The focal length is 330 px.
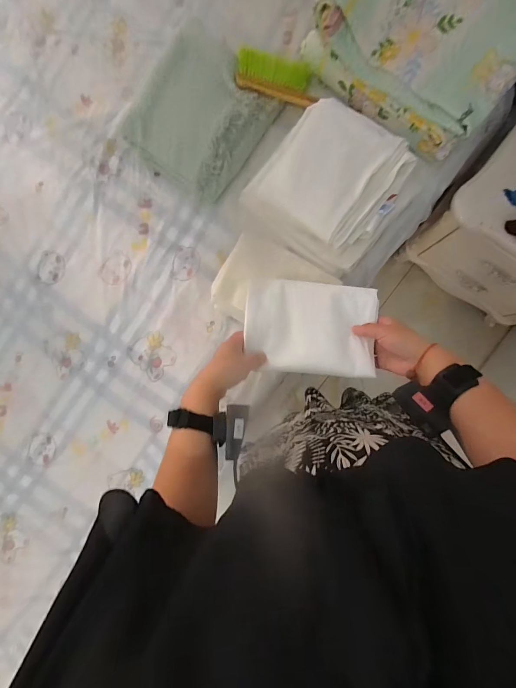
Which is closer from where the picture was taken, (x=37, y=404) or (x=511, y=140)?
(x=511, y=140)

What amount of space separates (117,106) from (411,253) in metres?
1.031

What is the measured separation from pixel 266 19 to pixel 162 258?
61.0cm

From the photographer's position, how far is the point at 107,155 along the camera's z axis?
33.10 inches

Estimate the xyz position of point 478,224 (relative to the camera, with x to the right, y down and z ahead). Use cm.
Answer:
(57.7, -31.3, 85.8)

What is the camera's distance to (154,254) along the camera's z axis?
0.838 m

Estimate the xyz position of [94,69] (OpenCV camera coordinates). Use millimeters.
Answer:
(-417, -699, 833)

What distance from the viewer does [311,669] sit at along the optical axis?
15.6 centimetres

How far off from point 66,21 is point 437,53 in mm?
905

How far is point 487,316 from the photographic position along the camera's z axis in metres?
1.171

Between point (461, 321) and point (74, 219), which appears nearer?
point (74, 219)

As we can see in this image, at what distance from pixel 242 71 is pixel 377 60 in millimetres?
290

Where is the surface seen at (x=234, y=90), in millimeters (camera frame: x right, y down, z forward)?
(-53, -568, 731)

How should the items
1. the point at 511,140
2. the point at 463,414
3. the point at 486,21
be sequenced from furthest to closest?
the point at 511,140, the point at 486,21, the point at 463,414

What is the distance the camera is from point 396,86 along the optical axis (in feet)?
2.323

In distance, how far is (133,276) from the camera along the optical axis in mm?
843

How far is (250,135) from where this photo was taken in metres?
0.764

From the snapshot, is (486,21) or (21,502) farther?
(21,502)

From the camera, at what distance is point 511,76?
691mm

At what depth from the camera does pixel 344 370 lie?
1.640ft

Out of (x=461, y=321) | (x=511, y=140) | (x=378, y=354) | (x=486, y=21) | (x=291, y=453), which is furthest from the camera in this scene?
(x=461, y=321)

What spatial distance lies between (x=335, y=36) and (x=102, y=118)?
0.587 meters

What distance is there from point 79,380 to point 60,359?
76mm
